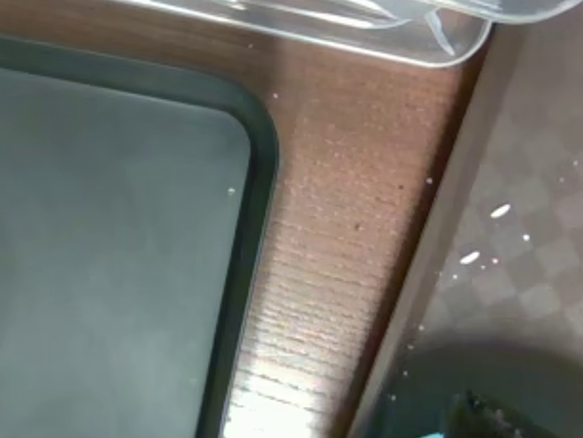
Question: So how far is the spot at (524, 6) from the spot at (492, 144)? [centimeters]
Answer: 10.4 centimetres

Question: i need the depth for the spot at (27, 129)
[centimeters]
Answer: 22.9 centimetres

Question: Camera distance of the spot at (524, 6)? [centimeters]
Answer: 13.4 centimetres

Question: Work out how far the spot at (478, 92) is from the camera's viewpoint. [centimeters]
Answer: 23.1 centimetres

Question: Give the depth of the spot at (387, 402) relative to the camera. [centimeters]
Answer: 24.5 centimetres

